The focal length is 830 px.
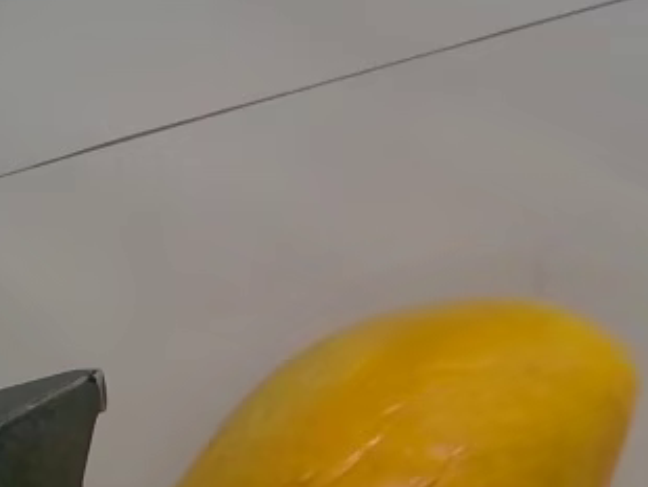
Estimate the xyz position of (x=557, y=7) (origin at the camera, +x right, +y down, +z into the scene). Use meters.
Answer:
(0.054, -0.054, 0.196)

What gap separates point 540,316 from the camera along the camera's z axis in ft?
0.39

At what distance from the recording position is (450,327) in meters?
0.11

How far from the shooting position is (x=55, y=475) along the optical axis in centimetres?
8.1

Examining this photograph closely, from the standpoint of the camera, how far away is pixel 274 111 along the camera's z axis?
0.636ft

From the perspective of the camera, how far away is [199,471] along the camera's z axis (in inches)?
4.16

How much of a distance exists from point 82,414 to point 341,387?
0.03 metres

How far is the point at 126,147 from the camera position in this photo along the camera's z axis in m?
0.20

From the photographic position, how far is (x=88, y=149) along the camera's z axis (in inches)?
7.73

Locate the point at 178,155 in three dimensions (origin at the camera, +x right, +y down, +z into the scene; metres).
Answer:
(-0.033, -0.020, 0.192)

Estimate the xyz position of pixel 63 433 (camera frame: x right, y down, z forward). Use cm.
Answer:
(-2.7, 2.0, 8.4)

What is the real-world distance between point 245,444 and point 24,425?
3.4cm

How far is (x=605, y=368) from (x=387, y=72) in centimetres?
10.2

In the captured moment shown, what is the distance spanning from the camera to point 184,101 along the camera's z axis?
0.655 ft

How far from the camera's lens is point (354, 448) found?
0.307ft
